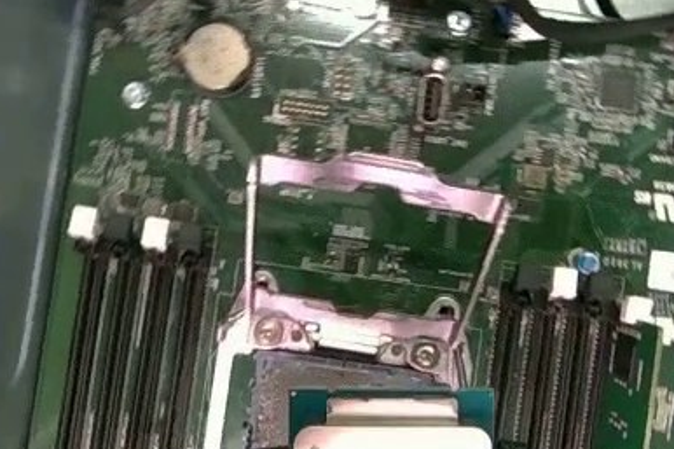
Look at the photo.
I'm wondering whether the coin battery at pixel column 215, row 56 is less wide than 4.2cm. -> Yes.
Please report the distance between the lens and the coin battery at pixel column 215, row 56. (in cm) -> Roughly 20.6cm.
